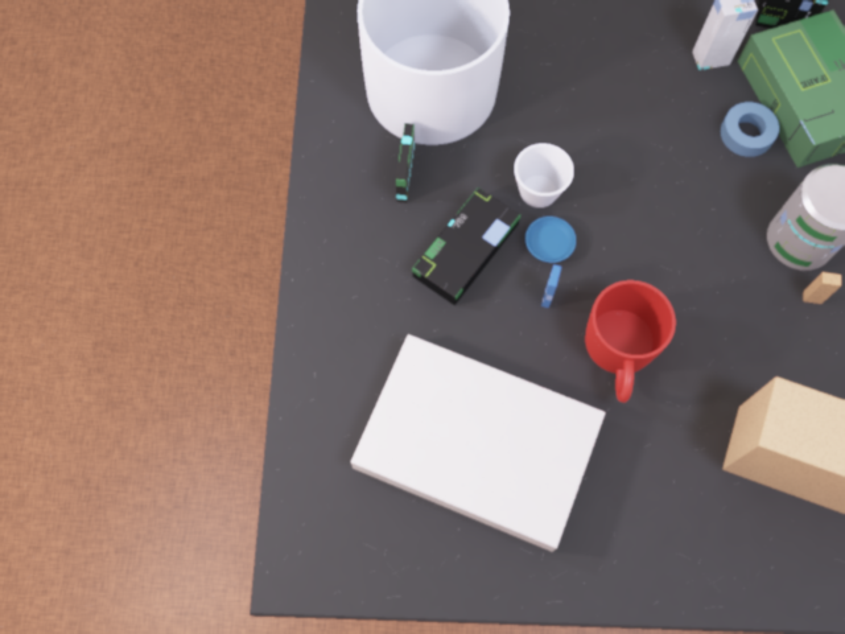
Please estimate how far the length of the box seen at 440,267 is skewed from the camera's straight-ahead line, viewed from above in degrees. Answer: 36
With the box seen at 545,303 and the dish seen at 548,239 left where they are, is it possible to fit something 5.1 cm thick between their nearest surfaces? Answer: no
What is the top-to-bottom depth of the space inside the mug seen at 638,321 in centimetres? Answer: 6.5
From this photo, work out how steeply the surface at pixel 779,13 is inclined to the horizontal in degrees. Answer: 90
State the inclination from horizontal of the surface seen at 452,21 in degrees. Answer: 88
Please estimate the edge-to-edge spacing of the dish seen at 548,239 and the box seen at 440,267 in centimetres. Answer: 1.3
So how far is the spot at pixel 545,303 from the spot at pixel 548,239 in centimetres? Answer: 8.0
